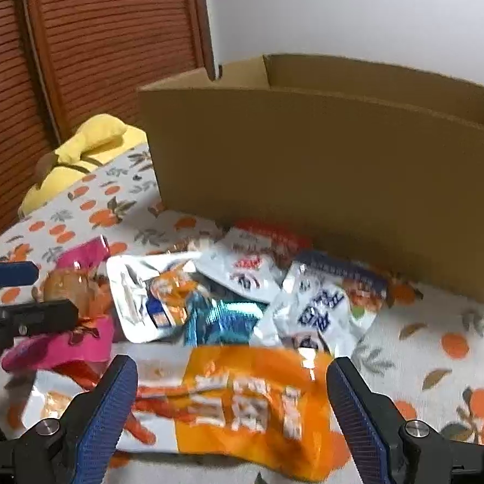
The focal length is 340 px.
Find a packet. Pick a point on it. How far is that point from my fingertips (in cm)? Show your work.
Where the fingertips would meet: pixel (234, 366), depth ~ 12.9 cm
Packet: pixel (329, 301), depth ~ 19.3 cm
Forward = object depth - fingertip depth = 19.3 - 12.9 = 6.4 cm
Right of the fingertips ~ 5.7 cm
Down from the fingertips ~ -2.0 cm
Straight-line distance = sqrt(forward**2 + right**2 + down**2) = sqrt(6.4**2 + 5.7**2 + (-2.0)**2) = 8.8 cm
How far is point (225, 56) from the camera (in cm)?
201.1
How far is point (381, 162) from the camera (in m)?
0.180
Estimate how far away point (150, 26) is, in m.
0.886
